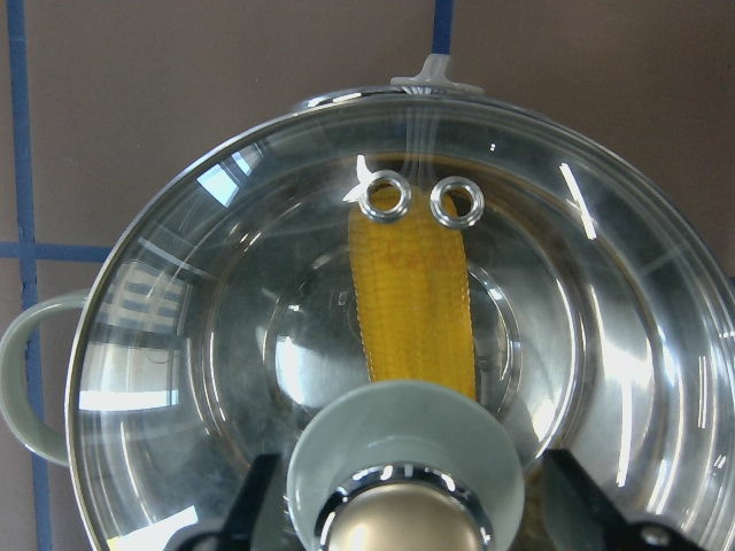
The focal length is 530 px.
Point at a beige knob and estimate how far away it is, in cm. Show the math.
Position in the image: (403, 518)
Endpoints: (329, 515), (471, 515)
Span in the image = 471 - 329 = 142 px
Physical span ≈ 3.5 cm
Distance from the camera = focal length * physical span / span in the image = 530 * 3.5 / 142 = 13.1 cm
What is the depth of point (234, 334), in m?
0.258
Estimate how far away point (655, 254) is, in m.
0.189
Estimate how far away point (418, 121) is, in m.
0.182
